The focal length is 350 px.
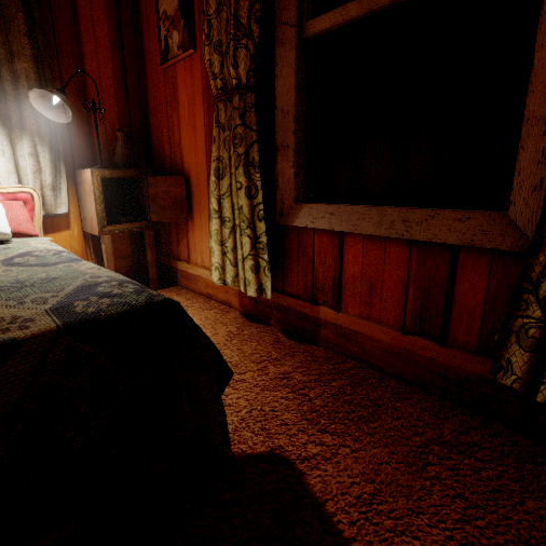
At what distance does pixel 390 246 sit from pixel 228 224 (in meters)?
0.87

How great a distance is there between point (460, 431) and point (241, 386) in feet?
2.57

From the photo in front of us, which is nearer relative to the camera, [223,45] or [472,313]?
[472,313]

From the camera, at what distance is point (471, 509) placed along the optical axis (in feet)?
3.07

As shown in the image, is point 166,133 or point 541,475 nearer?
point 541,475

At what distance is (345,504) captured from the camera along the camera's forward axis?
935mm

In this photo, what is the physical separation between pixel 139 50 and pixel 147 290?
236 cm

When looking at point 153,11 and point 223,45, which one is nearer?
point 223,45

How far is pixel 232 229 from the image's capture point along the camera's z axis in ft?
6.18

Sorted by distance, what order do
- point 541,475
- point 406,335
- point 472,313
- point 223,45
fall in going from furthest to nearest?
point 223,45 > point 406,335 > point 472,313 > point 541,475

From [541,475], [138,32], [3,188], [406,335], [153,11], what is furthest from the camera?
[138,32]

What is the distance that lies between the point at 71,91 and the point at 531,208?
268 cm

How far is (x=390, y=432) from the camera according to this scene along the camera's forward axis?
3.93 feet

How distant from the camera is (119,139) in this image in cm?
242

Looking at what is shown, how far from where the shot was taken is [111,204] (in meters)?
2.52

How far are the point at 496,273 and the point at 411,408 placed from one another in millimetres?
557

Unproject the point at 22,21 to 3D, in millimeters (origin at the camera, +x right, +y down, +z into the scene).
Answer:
(-1474, -1479, 1881)

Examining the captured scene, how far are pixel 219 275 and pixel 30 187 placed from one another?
4.39 ft

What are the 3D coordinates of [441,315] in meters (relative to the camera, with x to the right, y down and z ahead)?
(0.61, 0.15, 1.32)

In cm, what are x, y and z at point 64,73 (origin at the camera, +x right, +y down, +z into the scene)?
(-142, -136, 221)

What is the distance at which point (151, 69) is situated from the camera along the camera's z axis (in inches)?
94.9

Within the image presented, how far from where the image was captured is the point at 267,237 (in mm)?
1895

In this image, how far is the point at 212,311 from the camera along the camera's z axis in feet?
7.26
